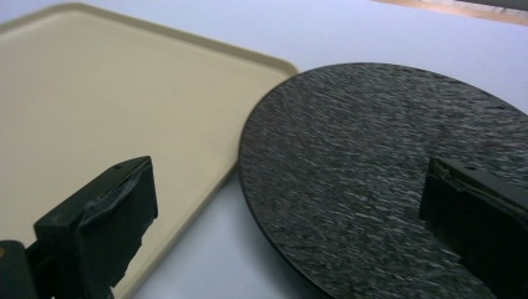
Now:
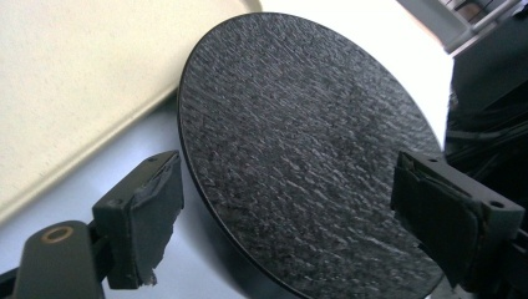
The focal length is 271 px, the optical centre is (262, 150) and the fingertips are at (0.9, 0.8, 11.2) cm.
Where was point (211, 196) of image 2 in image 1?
[278, 240]
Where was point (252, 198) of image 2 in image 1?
[320, 237]
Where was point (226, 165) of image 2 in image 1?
[289, 211]
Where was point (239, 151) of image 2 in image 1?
[301, 196]
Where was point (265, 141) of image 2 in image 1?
[325, 181]
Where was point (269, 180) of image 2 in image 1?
[336, 216]
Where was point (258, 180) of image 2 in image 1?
[324, 218]
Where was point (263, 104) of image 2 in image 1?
[316, 149]
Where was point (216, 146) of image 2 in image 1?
[277, 196]
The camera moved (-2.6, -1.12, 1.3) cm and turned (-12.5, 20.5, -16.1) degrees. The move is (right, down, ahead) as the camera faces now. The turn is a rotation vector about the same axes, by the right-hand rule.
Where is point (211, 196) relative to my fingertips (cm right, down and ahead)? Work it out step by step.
In image 1: (278, 240)
Lens distortion: small
With the camera's turn undone = (278, 240) rotated by (12.5, -20.5, 16.1) degrees = (163, 168)
Disparity in x = 163 - 211 = -48 px
Pixels from centre = 163 - 262 = -99 px
Depth = (focal length · move right - pixels from centre · move ahead) / disparity = (271 · (-2.6) - (-99) · 1.3) / (-48) = (-704.6 - (-128.7)) / (-48) = -575.9 / (-48) = 12.0 cm
Right of the camera = (x - centre x) · depth / focal length = (211 - 262) · 12.0 / 271 = -2.3 cm
Down from the camera = (y - centre y) · depth / focal length = (196 - 150) · 12.0 / 271 = 2.0 cm
From the fingertips = (right, down, depth) - fingertips = (-2.3, 2.0, 12.0) - (0.9, 0.8, 11.2) = (-3.2, 1.2, 0.8) cm
Between the fingers? maybe
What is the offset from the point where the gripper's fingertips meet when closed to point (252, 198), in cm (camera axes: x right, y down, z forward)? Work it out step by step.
In image 1: (320, 237)
Lens distortion: small
With the camera's turn undone = (320, 237) rotated by (12.5, -20.5, 16.1) degrees = (205, 174)
Disparity in x = 205 - 252 = -47 px
Pixels from centre = 205 - 262 = -57 px
Depth = (focal length · move right - pixels from centre · move ahead) / disparity = (271 · (-2.6) - (-57) · 1.3) / (-47) = (-704.6 - (-74.1)) / (-47) = -630.5 / (-47) = 13.4 cm
Right of the camera = (x - centre x) · depth / focal length = (252 - 262) · 13.4 / 271 = -0.5 cm
Down from the camera = (y - centre y) · depth / focal length = (198 - 150) · 13.4 / 271 = 2.4 cm
From the fingertips = (right, down, depth) - fingertips = (-0.5, 2.4, 13.4) - (0.9, 0.8, 11.2) = (-1.4, 1.6, 2.2) cm
Between the fingers? no
